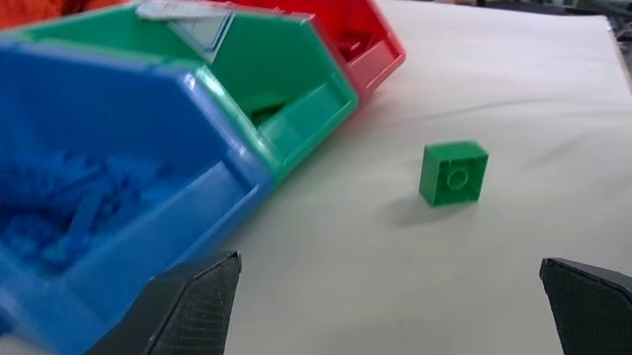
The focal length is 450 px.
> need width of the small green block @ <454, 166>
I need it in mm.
36
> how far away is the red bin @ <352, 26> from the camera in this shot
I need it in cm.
38.6
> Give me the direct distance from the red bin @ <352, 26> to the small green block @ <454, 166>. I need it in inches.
8.3
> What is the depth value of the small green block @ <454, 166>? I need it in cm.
24.8
